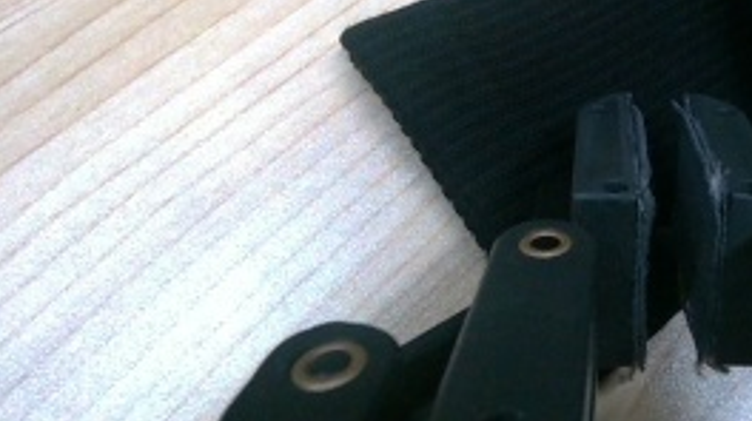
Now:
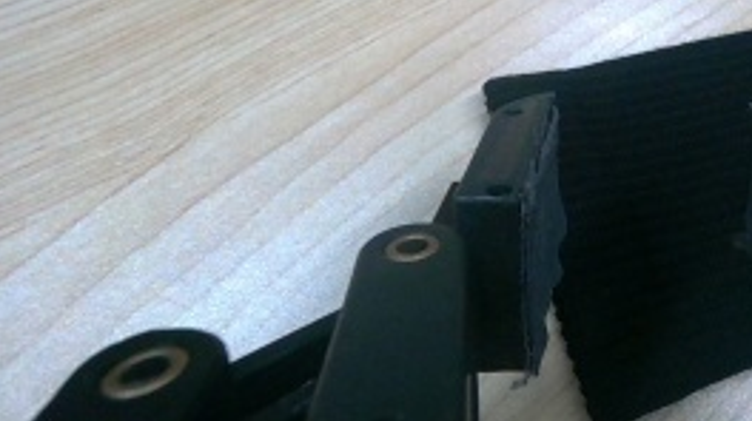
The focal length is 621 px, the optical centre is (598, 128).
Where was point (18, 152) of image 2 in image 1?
out of view
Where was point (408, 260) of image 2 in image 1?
on the gripper
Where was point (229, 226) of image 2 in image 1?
out of view
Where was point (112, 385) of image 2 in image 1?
on the gripper
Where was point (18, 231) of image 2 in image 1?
out of view
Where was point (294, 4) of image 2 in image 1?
out of view
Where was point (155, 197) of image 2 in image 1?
out of view
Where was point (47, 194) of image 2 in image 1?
out of view
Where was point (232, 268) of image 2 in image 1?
out of view
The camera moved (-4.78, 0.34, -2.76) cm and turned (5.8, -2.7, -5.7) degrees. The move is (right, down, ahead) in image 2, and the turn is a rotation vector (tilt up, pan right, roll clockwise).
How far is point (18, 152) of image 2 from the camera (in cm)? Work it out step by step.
In image 1: out of view, so can't triangulate
Depth ≈ 12.8 cm
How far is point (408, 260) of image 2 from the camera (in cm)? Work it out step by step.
In image 1: it moves with the camera, so can't triangulate
Depth ≈ 6.8 cm
